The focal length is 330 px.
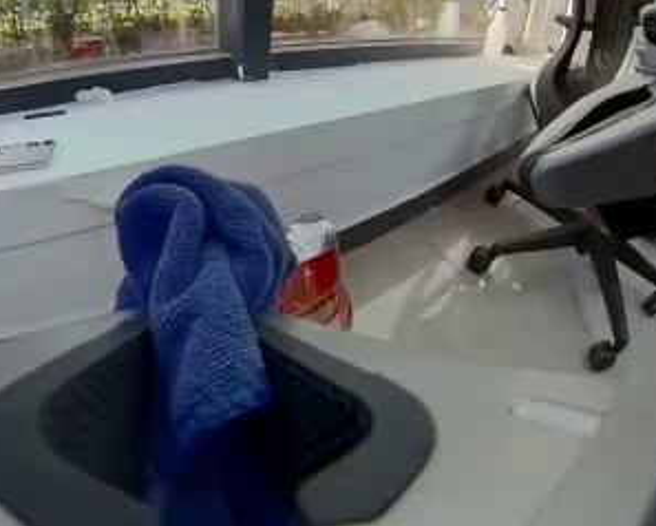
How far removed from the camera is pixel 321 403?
0.086 meters

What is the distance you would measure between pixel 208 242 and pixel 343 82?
2.527ft

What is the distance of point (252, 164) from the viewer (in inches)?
20.08

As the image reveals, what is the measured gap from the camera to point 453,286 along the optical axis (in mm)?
906

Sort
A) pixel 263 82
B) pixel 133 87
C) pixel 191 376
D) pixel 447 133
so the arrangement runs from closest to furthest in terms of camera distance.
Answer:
pixel 191 376
pixel 133 87
pixel 263 82
pixel 447 133

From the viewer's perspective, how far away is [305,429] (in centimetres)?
9.3

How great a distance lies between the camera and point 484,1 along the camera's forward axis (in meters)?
1.318

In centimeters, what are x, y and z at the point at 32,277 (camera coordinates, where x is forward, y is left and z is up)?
(37.4, 41.8, -5.4)

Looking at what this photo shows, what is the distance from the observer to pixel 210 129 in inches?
18.30

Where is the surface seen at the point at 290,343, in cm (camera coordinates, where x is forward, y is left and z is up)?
(9.5, 0.9, -2.2)

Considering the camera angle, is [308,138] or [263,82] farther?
[263,82]

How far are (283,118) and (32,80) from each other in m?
0.504

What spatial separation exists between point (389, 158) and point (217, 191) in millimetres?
735

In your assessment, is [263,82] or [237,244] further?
[263,82]

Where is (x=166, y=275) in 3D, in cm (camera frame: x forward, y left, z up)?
(9.1, 4.5, -0.6)

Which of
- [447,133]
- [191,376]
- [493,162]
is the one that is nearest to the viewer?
[191,376]

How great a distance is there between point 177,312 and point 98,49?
0.731 m

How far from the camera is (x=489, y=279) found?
0.946m

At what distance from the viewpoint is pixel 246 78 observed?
0.652m

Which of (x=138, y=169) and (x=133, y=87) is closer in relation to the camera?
(x=138, y=169)

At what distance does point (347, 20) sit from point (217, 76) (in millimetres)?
502

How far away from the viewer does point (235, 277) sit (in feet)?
0.330

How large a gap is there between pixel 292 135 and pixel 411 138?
0.384 metres
